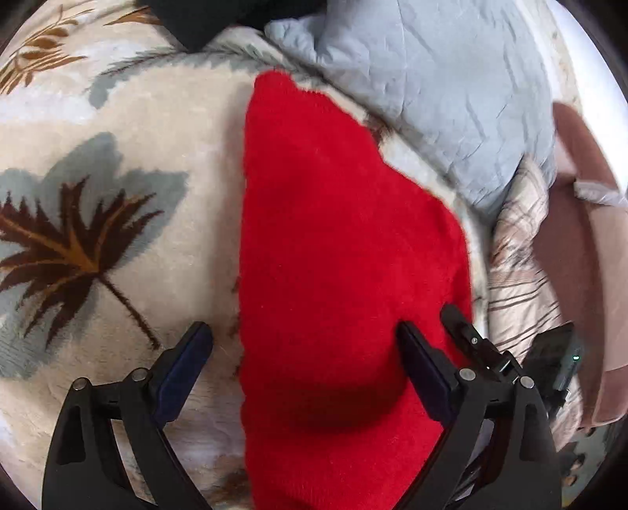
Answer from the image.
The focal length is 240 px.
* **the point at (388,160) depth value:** 22.8 cm
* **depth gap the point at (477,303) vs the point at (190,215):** 17.6 cm
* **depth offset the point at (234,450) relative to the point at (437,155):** -17.8 cm
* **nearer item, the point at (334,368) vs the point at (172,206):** the point at (334,368)
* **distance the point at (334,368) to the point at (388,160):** 21.7 cm
